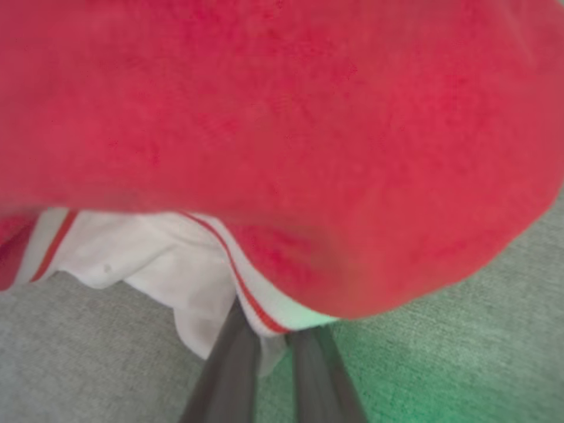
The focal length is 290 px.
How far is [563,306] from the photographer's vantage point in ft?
0.29

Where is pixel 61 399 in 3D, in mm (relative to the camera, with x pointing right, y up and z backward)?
(-73, -63, -91)

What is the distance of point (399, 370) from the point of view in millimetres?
86

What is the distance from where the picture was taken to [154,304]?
0.10m

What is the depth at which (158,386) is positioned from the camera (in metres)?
0.09

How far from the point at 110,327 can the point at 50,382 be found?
28 mm

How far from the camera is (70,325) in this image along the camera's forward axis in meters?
0.10

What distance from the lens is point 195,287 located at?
8.9 centimetres

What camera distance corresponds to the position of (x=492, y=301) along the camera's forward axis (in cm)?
9.0

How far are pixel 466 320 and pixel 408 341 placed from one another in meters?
0.02

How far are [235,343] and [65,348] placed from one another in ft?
0.24

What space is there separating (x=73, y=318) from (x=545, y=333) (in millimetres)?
154

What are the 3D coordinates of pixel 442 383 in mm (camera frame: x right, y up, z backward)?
(46, -50, -84)

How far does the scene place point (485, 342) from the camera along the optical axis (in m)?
0.09

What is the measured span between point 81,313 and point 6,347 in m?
0.03

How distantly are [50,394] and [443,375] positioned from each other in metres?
0.13

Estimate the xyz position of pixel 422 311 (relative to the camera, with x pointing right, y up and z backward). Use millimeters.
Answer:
(43, -31, -91)

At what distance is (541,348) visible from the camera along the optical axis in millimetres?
85
